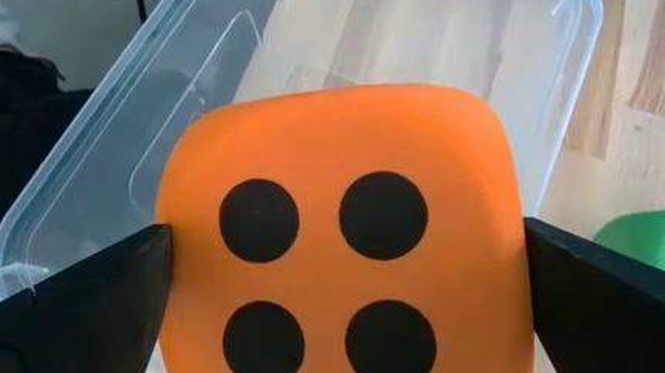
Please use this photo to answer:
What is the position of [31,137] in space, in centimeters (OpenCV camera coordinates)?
(-34.1, -5.5, 54.6)

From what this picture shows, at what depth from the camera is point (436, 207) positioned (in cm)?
10.0

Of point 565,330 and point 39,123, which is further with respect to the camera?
point 39,123

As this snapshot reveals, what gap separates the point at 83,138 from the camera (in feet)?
0.684

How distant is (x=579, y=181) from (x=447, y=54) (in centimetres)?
13.5

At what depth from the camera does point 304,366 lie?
10.1cm

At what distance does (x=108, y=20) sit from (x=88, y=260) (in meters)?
1.472

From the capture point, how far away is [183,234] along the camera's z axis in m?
0.104

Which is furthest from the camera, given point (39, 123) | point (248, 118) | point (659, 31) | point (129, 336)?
point (39, 123)

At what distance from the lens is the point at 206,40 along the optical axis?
0.868 ft

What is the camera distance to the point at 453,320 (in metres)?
0.099

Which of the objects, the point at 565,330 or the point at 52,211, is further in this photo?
the point at 52,211

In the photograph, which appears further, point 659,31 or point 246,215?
point 659,31

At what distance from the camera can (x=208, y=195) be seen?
10.4 centimetres

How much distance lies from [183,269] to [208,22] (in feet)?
0.621

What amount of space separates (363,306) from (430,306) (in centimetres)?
1.3

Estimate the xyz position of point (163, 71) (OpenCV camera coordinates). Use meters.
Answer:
(-0.082, -0.056, 0.238)

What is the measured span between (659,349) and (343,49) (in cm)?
35.0

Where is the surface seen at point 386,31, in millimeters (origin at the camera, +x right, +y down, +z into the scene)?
(43, -125, 401)

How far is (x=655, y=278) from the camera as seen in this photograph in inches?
3.14

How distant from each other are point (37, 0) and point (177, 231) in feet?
5.256

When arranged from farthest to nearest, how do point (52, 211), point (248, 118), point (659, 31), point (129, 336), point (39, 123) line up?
1. point (39, 123)
2. point (659, 31)
3. point (52, 211)
4. point (248, 118)
5. point (129, 336)

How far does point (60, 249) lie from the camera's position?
0.216 m
